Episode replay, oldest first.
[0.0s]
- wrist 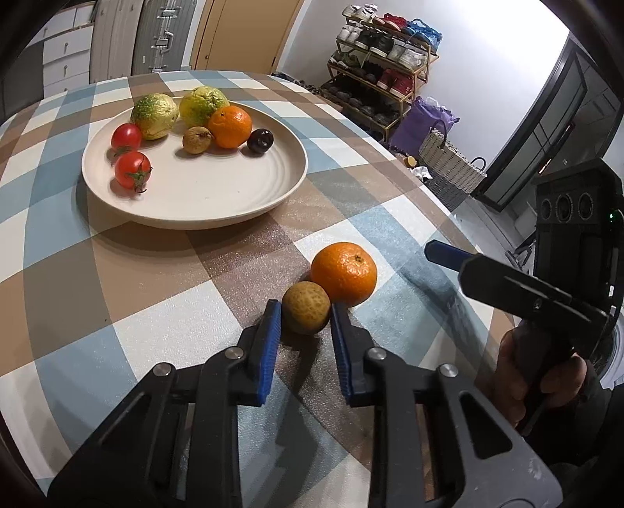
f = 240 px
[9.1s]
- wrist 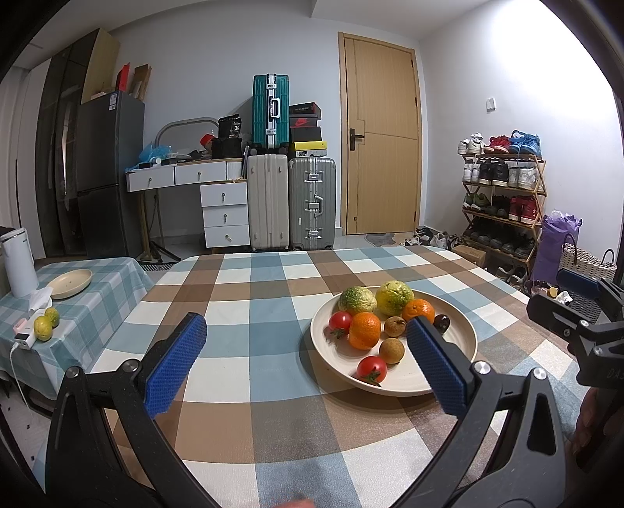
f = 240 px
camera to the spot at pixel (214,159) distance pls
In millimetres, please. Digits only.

1643

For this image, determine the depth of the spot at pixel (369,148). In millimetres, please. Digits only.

2223

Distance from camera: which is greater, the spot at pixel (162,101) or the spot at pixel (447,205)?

spot at pixel (447,205)

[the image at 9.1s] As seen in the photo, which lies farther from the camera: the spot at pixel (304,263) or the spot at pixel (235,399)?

spot at pixel (304,263)

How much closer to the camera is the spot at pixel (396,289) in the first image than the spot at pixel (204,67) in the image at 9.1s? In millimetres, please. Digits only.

1493

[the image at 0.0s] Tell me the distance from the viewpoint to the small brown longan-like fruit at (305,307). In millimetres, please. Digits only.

117

